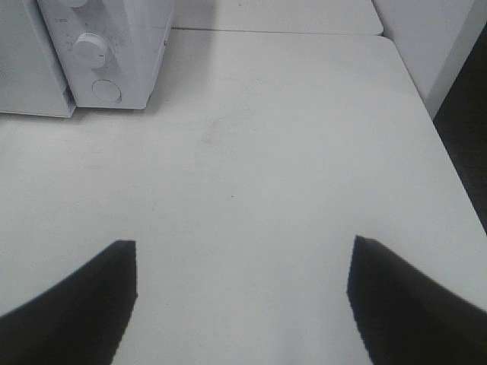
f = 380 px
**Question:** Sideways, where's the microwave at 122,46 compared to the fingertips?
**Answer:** 13.4 cm to the left

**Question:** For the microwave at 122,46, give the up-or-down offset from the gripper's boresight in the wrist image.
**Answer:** 4.5 cm up

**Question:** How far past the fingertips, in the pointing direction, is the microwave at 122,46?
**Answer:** Approximately 37.3 cm

